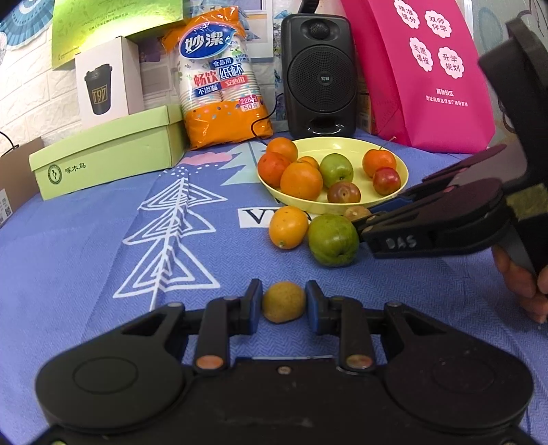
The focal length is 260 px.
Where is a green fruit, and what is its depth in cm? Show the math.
Location: (333, 240)
Edges: (332, 214), (332, 267)
Span in pixels = 267 - 214 = 53 px
Real span ≈ 3.9 cm
Distance = focal length * real span / span in pixels = 260 * 3.9 / 53 = 19.1 cm
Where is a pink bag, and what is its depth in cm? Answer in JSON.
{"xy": [421, 68], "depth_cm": 35.4}
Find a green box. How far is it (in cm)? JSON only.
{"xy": [110, 151], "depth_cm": 32.5}
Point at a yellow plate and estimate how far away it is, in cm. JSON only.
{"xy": [402, 164], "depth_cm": 29.9}
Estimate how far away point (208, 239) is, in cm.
22.2
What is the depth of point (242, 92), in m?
0.41
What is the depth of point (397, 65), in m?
0.34
